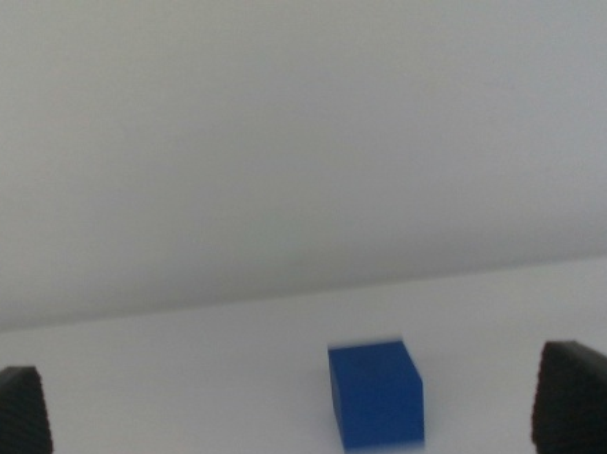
Input: Determine whether the blue cube is narrower than 1 in.
Output: no
